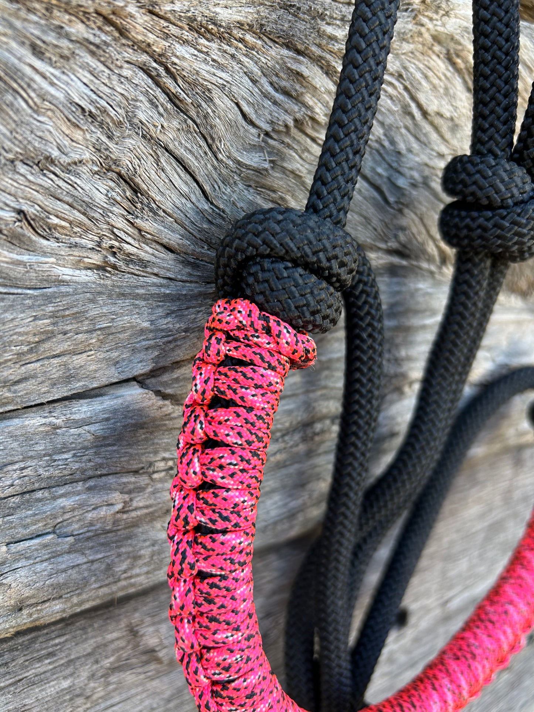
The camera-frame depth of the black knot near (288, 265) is 0.128 m.
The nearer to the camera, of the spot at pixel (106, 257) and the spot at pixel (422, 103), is the spot at pixel (106, 257).
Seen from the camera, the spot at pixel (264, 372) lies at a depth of 0.126 m.
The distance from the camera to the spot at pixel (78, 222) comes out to 0.130 m.
